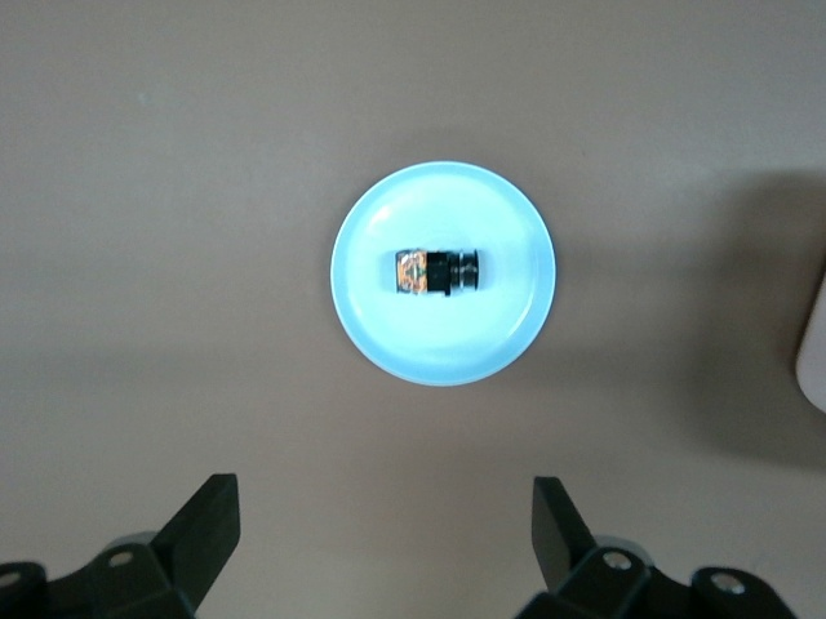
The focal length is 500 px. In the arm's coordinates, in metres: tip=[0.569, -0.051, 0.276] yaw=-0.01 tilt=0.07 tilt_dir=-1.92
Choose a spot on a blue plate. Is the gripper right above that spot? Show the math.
Blue plate: pixel (376, 326)
Going straight down, the gripper lands at: (412, 337)
Error right in the picture ≈ -0.031 m
Error up in the picture ≈ 0.011 m
Picture right, in the arm's axes = (cos(yaw), sin(yaw)) = (cos(-0.01), sin(-0.01)) = (1.000, -0.010)
Picture up, in the arm's axes = (-sin(yaw), cos(yaw)) = (0.010, 1.000)
Move = error right × picture right + error up × picture up = -0.031 × (1.000, -0.010) + 0.011 × (0.010, 1.000) = (-0.031, 0.011) m
New position = tip + move = (0.569, -0.051) + (-0.031, 0.011) = (0.538, -0.040) m
Length of the move = √((-0.031)² + 0.011²) = 0.033 m
Lined up (within 0.02 m)? 0.033 ≥ 0.02, so no
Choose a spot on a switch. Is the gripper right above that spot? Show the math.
Switch: pixel (436, 274)
Going straight down, the gripper lands at: (412, 337)
Error right in the picture ≈ 0.021 m
Error up in the picture ≈ 0.058 m
Picture right, in the arm's axes = (cos(yaw), sin(yaw)) = (cos(-0.01), sin(-0.01)) = (1.000, -0.010)
Picture up, in the arm's axes = (-sin(yaw), cos(yaw)) = (0.010, 1.000)
Move = error right × picture right + error up × picture up = 0.021 × (1.000, -0.010) + 0.058 × (0.010, 1.000) = (0.022, 0.058) m
New position = tip + move = (0.569, -0.051) + (0.022, 0.058) = (0.591, 0.007) m
Length of the move = √(0.022² + 0.058²) = 0.062 m
Lined up (within 0.02 m)? 0.062 ≥ 0.02, so no
